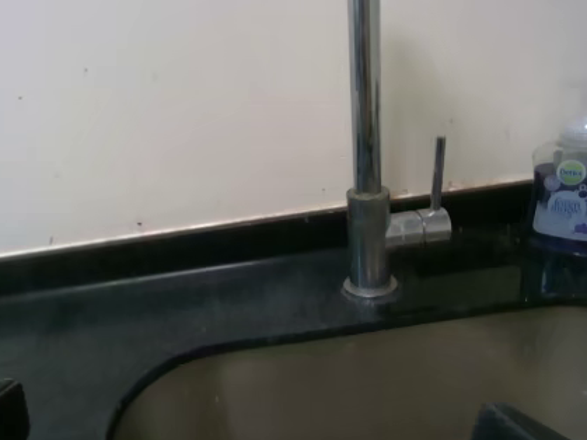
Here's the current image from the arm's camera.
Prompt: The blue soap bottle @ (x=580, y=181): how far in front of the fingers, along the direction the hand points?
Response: Around 33.3 cm to go.

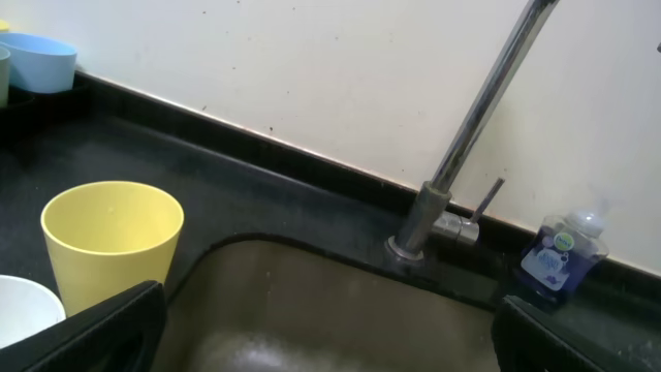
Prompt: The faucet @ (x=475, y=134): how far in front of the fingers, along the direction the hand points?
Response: Around 28.2 cm to go.

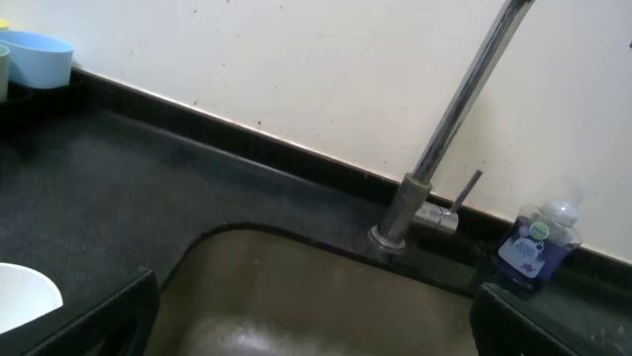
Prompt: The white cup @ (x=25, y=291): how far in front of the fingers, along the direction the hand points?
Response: Around 9.5 cm to go.

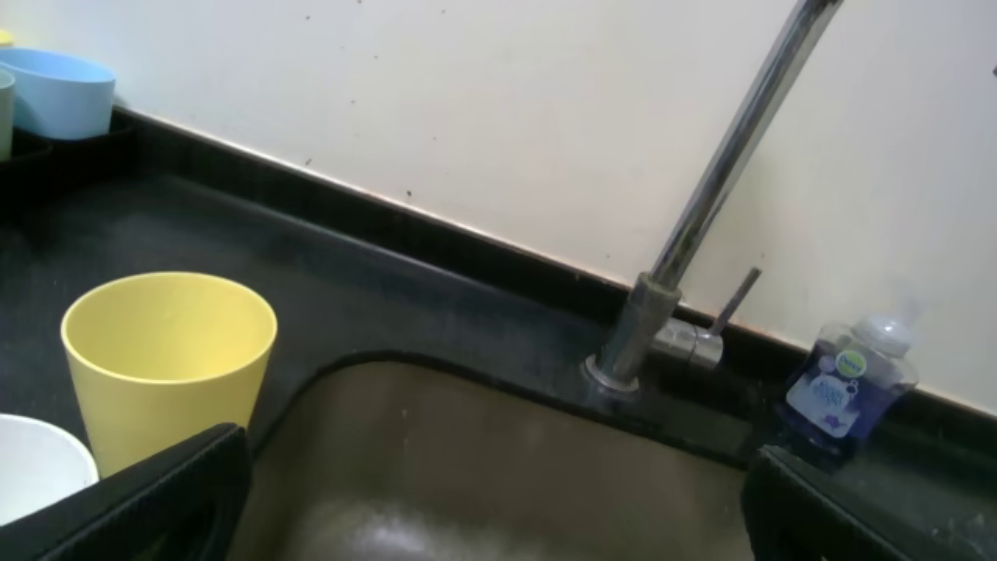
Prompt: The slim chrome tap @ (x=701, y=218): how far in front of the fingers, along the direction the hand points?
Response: Around 28.2 cm to go.

